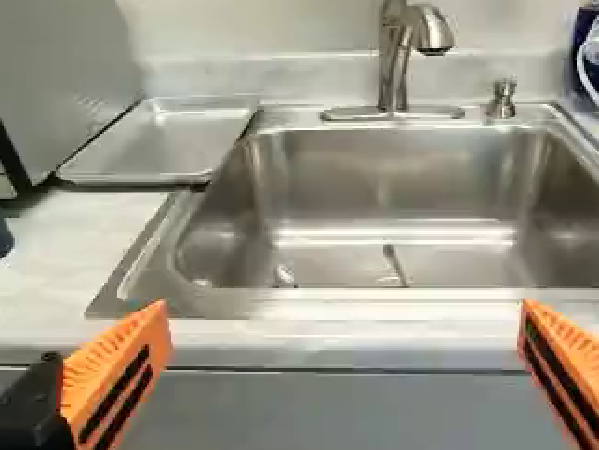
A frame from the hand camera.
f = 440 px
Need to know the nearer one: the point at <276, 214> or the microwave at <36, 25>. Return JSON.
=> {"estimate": "microwave at <36, 25>"}
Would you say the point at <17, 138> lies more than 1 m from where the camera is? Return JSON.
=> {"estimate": false}
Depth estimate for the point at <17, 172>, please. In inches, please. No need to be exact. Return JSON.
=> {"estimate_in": 23}
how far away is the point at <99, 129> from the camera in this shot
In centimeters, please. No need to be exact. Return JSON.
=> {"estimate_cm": 73}
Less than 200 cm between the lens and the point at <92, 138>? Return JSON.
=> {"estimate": true}
